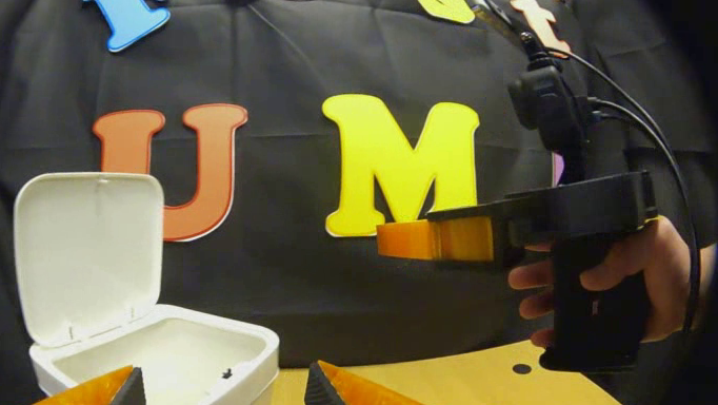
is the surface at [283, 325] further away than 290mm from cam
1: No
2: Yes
2
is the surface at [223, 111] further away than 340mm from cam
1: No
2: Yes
2
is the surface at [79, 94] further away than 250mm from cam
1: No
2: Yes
2
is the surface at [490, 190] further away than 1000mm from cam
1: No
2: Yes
1
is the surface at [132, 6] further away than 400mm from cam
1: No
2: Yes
2
